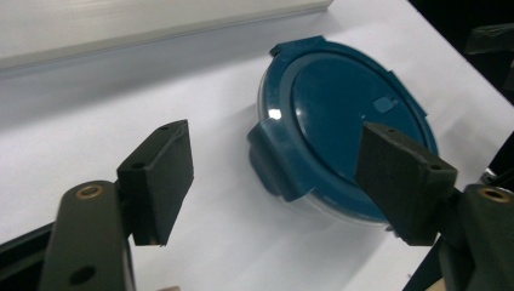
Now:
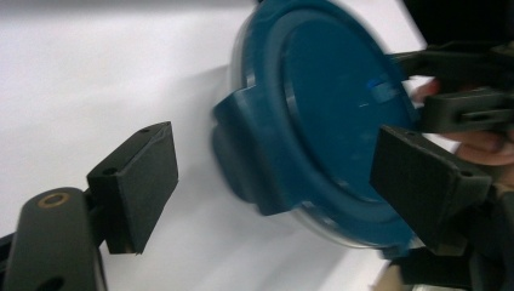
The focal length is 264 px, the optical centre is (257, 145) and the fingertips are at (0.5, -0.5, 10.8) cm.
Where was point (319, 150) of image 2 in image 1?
[325, 154]
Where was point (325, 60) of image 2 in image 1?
[330, 87]
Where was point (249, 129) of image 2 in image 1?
[271, 145]
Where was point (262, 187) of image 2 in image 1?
[284, 183]
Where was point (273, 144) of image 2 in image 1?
[289, 153]
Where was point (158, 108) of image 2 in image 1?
[211, 140]
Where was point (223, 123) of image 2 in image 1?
[254, 143]
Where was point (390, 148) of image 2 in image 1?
[371, 144]
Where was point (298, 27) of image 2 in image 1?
[306, 66]
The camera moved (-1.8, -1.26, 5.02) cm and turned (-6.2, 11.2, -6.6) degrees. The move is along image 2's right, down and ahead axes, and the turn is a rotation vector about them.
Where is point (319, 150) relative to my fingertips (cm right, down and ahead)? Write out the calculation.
In image 1: (325, 154)
Lens distortion: small
Without the rotation = (325, 154) rotated by (6.2, -11.2, 6.6) degrees = (272, 130)
Parallax in x = 272 - 319 = -47 px
Pixels from centre = 272 - 257 = 15 px
Depth = (focal length * move right - pixels from centre * move ahead) / parallax = (264 * (-1.8) - 15 * 5.02) / (-47) = (-475.2 - 75.3) / (-47) = -550.5 / (-47) = 11.7 cm
Right of the camera = (x - centre x) * depth / focal length = (319 - 257) * 11.7 / 264 = 2.7 cm
Down from the camera = (y - centre y) * depth / focal length = (150 - 145) * 11.7 / 264 = 0.2 cm
Offset = (right, down, depth) - fingertips = (2.7, 0.2, 11.7) - (0.5, -0.5, 10.8) = (2.2, 0.7, 0.9) cm
Would closing now pinch that exact spot? maybe
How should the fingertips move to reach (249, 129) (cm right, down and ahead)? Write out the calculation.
In image 1: (271, 145)
Lens distortion: small
Without the rotation = (271, 145) rotated by (6.2, -11.2, 6.6) degrees = (221, 115)
Parallax in x = 221 - 249 = -28 px
Pixels from centre = 221 - 257 = -36 px
Depth = (focal length * move right - pixels from centre * move ahead) / parallax = (264 * (-1.8) - (-36) * 5.02) / (-28) = (-475.2 - (-180.72)) / (-28) = -294.48 / (-28) = 10.5 cm
Right of the camera = (x - centre x) * depth / focal length = (249 - 257) * 10.5 / 264 = -0.3 cm
Down from the camera = (y - centre y) * depth / focal length = (129 - 145) * 10.5 / 264 = -0.6 cm
Offset = (right, down, depth) - fingertips = (-0.3, -0.6, 10.5) - (0.5, -0.5, 10.8) = (-0.8, -0.1, -0.3) cm
Would closing now pinch that exact spot? yes
